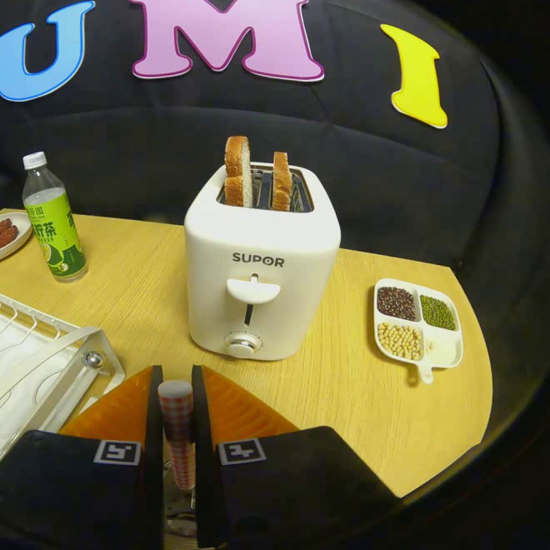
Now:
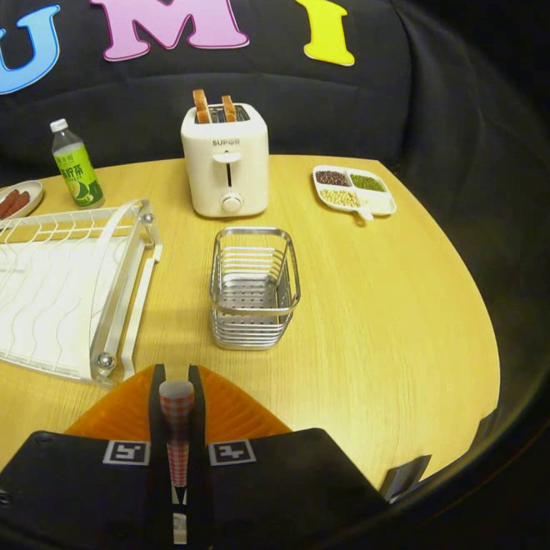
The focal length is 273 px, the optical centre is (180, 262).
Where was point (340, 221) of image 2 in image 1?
[388, 375]
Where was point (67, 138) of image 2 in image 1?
[43, 181]
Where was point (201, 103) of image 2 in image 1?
[236, 162]
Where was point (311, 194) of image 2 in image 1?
[363, 327]
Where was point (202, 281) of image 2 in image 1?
hidden
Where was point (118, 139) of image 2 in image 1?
[131, 186]
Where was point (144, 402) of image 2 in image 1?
on the gripper
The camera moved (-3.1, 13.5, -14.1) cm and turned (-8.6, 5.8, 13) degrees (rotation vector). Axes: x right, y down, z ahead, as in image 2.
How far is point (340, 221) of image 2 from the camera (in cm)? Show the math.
Same point in image 1: (388, 375)
Lens distortion: too large to triangulate
Depth ≈ 37.6 cm
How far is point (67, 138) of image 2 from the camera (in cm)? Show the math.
Same point in image 1: (43, 181)
Lens distortion: too large to triangulate
Depth ≈ 39.5 cm
